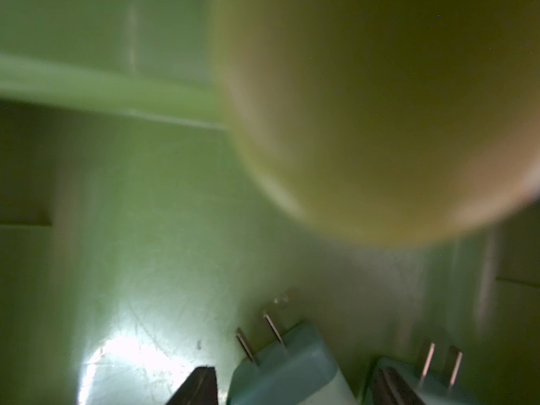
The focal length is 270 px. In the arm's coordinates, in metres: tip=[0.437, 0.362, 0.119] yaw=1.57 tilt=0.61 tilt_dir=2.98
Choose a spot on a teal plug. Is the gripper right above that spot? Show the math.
Teal plug: pixel (294, 402)
Going straight down, the gripper lands at: (304, 382)
Gap right in the image ≈ -0.003 m
Gap up in the image ≈ -0.007 m
Image right, in the arm's axes = (cos(yaw), sin(yaw)) = (cos(1.57), sin(1.57)) = (0.001, 1.000)
Image up, in the arm's axes = (-sin(yaw), cos(yaw)) = (-1.000, 0.001)
Move = gap right * image right + gap up * image up = -0.003 * (0.001, 1.000) + (-0.007) * (-1.000, 0.001) = (0.007, -0.003) m
New position = tip + move = (0.437, 0.362) + (0.007, -0.003) = (0.444, 0.359) m
Length of the move = sqrt(0.007^2 + (-0.003)^2) = 0.008 m
Lined up (within 0.02 m)? 0.008 < 0.02, so yes
